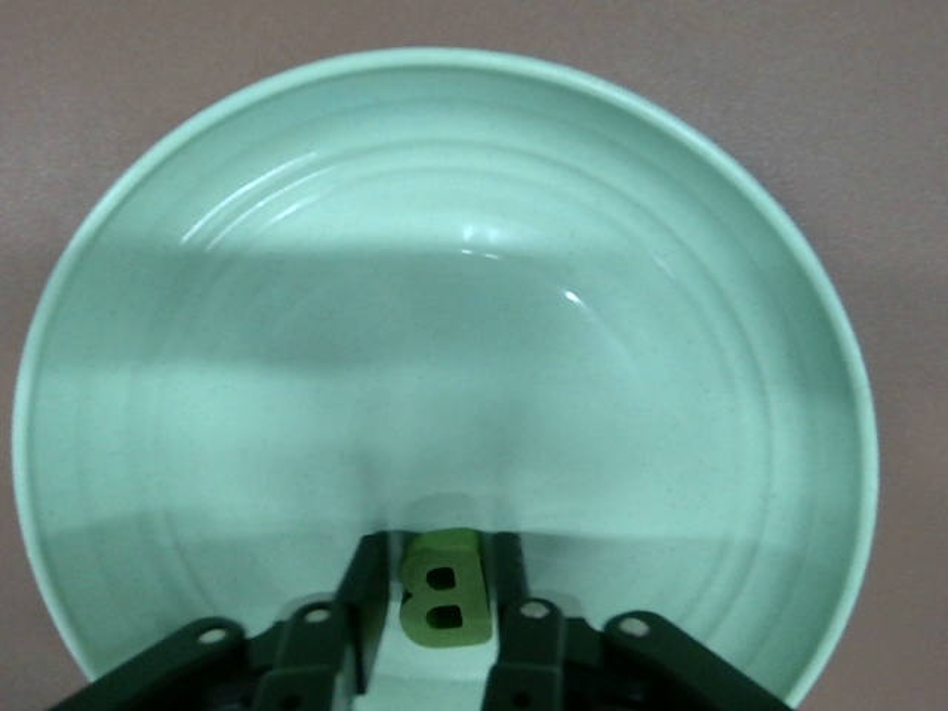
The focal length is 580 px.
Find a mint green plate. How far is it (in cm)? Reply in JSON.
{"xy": [445, 296], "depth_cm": 14.3}
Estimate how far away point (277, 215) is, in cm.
13.8
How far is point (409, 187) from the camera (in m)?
0.136
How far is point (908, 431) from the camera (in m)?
0.146
